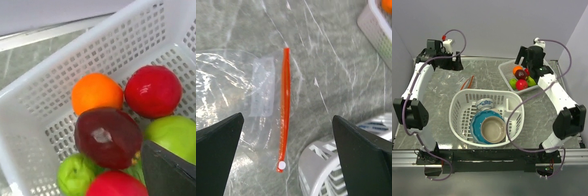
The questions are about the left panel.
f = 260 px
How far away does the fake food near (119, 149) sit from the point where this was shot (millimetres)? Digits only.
287
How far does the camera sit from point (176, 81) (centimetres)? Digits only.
35.1
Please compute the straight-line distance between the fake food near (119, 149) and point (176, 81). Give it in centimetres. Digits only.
12.9
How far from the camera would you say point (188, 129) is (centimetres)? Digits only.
32.7
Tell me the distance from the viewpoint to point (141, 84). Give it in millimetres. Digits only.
353
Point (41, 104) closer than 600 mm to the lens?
Yes
